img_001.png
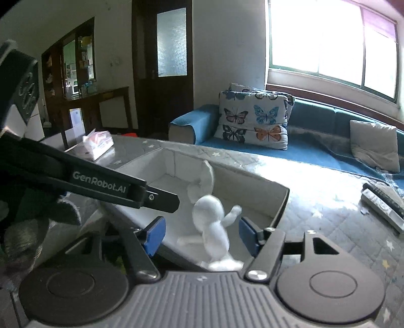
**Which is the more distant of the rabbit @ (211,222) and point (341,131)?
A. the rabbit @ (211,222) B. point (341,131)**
B. point (341,131)

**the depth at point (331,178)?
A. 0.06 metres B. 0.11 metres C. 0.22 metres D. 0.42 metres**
D. 0.42 metres

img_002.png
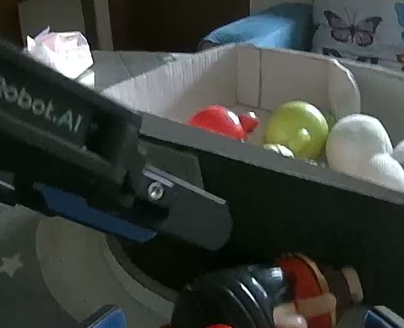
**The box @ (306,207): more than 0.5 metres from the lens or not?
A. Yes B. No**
B. No

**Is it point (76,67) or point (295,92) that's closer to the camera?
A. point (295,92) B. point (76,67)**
A. point (295,92)

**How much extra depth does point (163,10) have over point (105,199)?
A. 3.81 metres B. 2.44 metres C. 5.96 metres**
B. 2.44 metres

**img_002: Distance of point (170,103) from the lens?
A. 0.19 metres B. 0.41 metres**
B. 0.41 metres

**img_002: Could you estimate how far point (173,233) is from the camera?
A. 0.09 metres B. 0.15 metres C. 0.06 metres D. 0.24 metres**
B. 0.15 metres

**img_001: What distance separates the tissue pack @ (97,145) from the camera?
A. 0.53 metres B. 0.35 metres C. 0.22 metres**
A. 0.53 metres

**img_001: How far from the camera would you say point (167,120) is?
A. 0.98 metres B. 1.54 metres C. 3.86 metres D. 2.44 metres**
D. 2.44 metres

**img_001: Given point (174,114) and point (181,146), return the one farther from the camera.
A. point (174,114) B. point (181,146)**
A. point (174,114)

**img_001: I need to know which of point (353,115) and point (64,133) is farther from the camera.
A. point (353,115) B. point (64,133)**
B. point (64,133)

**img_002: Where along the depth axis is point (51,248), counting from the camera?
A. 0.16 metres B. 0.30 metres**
B. 0.30 metres

